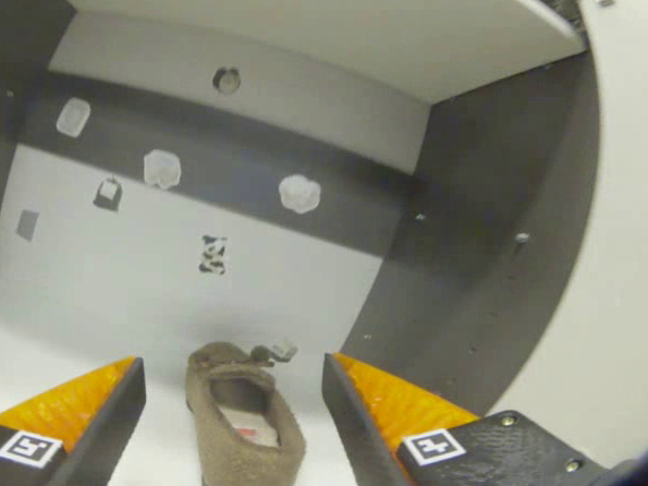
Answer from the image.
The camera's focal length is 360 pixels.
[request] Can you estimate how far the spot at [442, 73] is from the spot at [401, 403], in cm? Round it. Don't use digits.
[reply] Thirty-six centimetres.
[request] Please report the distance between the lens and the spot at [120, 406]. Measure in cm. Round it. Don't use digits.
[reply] Ten centimetres.
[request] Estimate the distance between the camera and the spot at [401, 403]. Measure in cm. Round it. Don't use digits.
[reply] Eleven centimetres.
